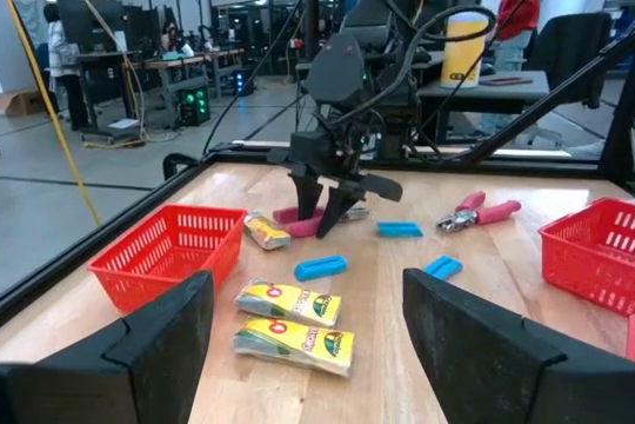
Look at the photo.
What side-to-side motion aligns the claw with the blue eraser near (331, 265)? right 55 mm
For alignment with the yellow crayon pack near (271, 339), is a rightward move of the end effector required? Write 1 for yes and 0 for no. 0
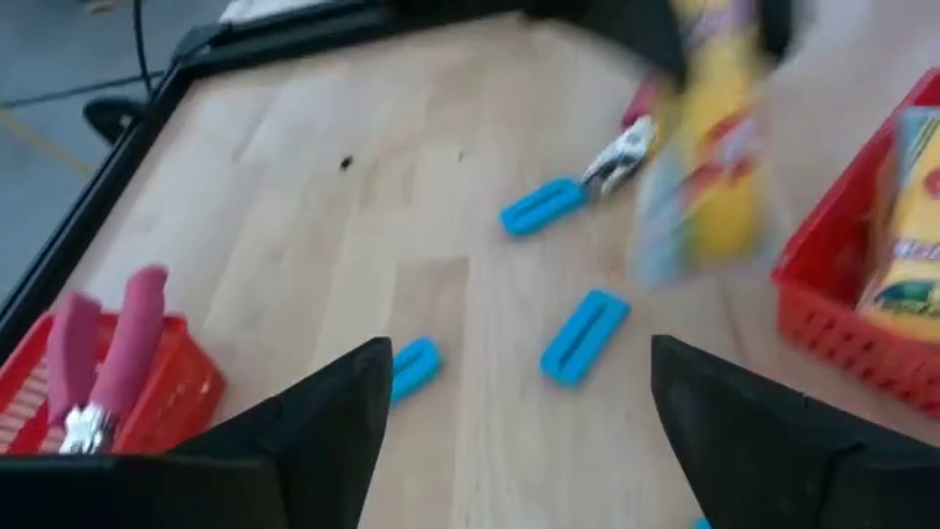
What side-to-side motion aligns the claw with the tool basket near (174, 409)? left 169 mm
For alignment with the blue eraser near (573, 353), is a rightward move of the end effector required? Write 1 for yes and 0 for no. 1
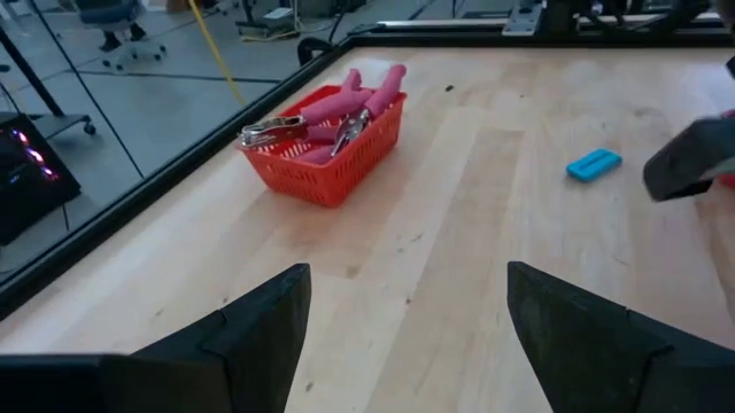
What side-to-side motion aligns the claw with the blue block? right 183 mm
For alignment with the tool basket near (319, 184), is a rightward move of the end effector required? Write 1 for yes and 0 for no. 0
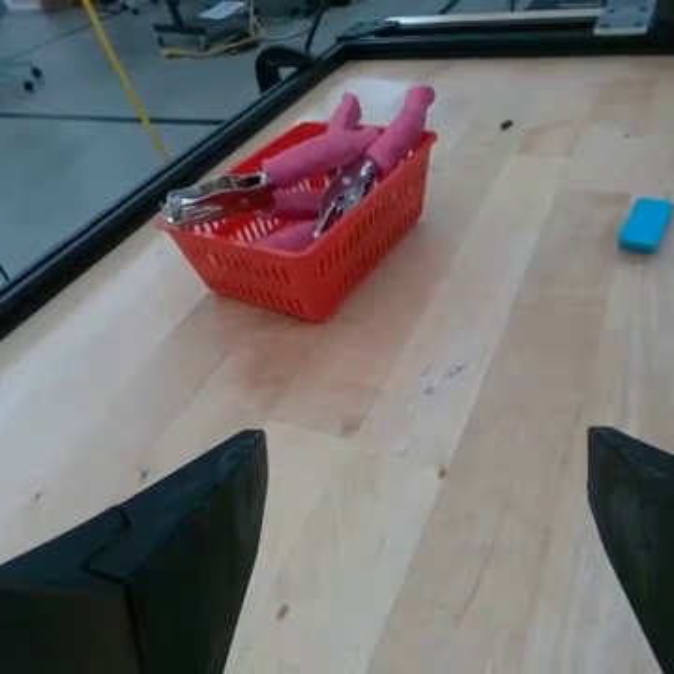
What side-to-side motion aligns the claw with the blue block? right 153 mm
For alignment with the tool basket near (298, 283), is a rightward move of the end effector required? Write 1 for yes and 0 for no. 0
